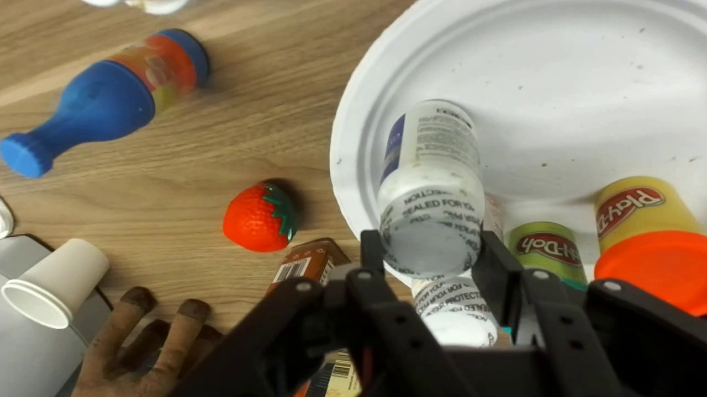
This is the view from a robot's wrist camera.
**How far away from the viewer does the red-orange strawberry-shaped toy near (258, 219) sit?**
249 millimetres

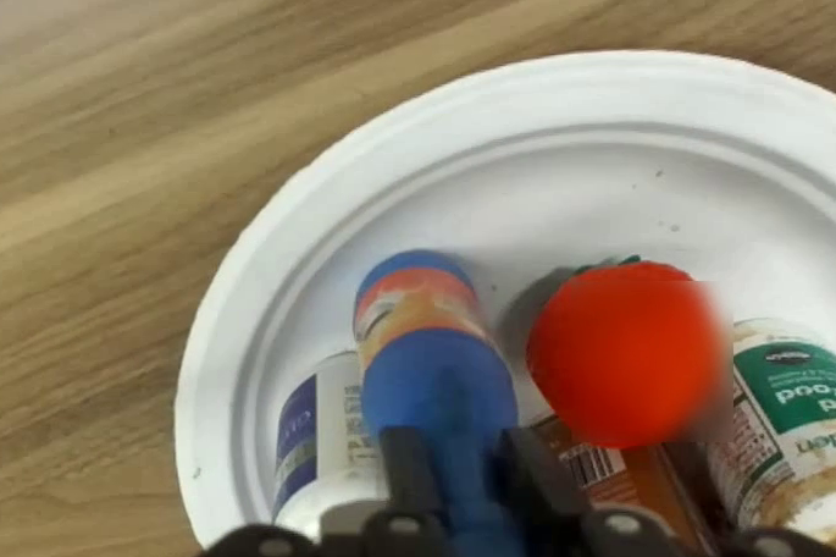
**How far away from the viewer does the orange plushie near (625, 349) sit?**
204 millimetres

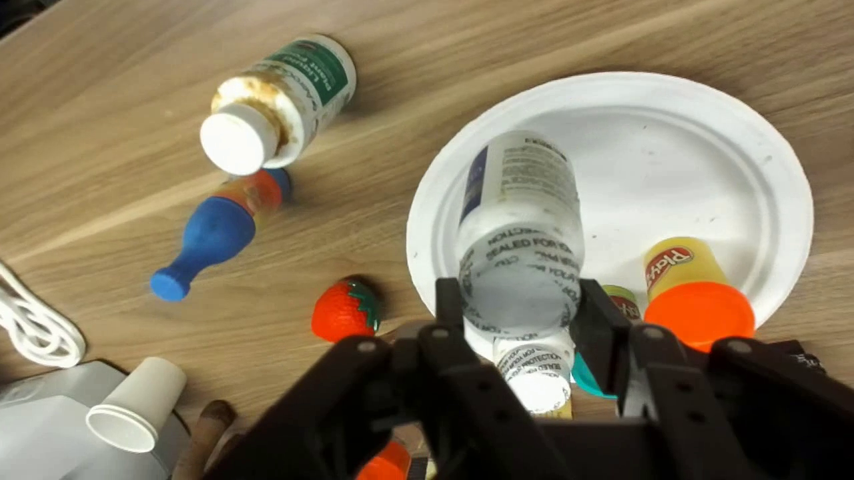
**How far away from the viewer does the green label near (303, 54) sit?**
228 millimetres

